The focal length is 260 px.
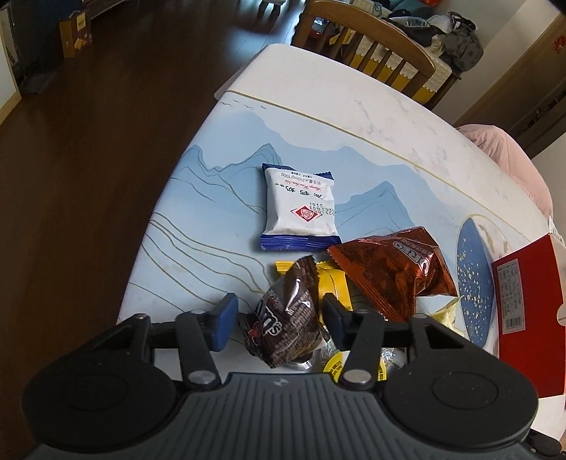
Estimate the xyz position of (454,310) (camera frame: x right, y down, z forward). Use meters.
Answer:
(0.150, 0.064, 0.185)

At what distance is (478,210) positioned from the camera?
0.331 metres

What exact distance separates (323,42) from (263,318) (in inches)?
82.74

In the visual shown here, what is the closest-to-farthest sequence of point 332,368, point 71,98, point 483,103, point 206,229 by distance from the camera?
point 332,368 → point 206,229 → point 71,98 → point 483,103

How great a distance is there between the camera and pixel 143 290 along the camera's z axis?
0.157 meters

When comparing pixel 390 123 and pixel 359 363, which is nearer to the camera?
pixel 359 363

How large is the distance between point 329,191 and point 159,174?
3.182ft

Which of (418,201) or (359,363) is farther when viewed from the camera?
(418,201)

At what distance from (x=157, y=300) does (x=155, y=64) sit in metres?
1.693

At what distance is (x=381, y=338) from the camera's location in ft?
0.262

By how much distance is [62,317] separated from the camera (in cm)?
65.9

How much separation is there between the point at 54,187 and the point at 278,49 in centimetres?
106.8

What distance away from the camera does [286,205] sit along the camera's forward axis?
7.66 inches

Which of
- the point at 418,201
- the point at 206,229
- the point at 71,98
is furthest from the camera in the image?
the point at 71,98

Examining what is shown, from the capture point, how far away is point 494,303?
267mm

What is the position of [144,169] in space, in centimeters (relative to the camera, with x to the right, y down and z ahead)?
(-56.6, -27.7, 98.1)

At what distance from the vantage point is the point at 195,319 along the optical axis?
9.4 cm

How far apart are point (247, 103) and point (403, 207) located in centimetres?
20.1

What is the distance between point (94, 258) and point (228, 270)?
873 millimetres

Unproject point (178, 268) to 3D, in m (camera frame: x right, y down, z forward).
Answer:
(-0.069, 0.022, 0.171)

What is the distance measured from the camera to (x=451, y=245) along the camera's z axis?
273mm

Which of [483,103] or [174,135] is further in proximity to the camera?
[483,103]

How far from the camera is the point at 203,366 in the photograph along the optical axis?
0.065 m
